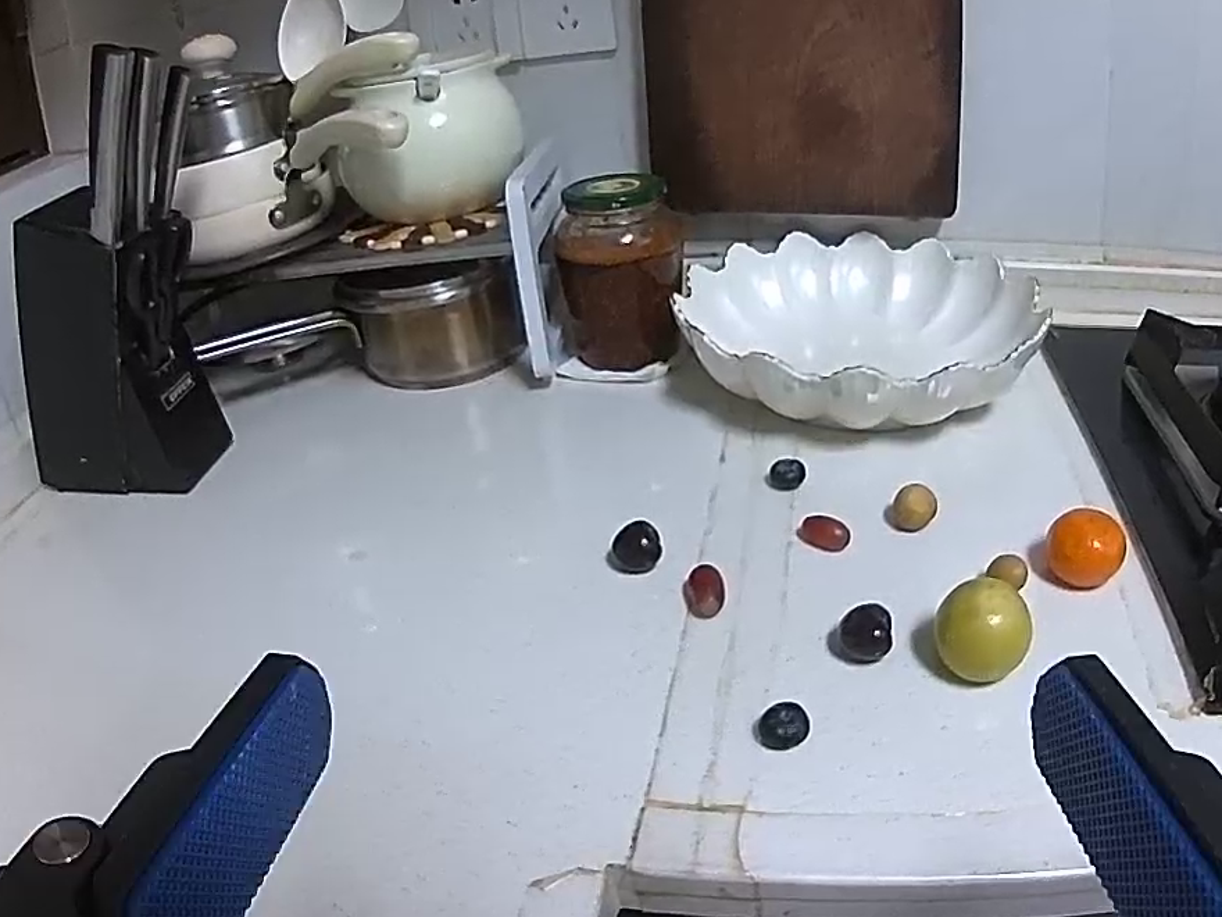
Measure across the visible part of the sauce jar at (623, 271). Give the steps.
Real size ≈ 9.4 cm
Edges: (558, 271), (681, 271)
Apparent size = 681 − 558 = 123 px
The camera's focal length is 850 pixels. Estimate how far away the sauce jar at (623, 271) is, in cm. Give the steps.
Distance = focal length × real size ÷ apparent size = 850 × 9.4 ÷ 123 = 65.0 cm
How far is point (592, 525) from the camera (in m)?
0.509
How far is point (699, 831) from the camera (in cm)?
31.7
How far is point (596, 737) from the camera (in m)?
0.364
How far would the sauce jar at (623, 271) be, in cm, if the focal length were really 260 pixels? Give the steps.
Distance = focal length × real size ÷ apparent size = 260 × 9.4 ÷ 123 = 19.9 cm
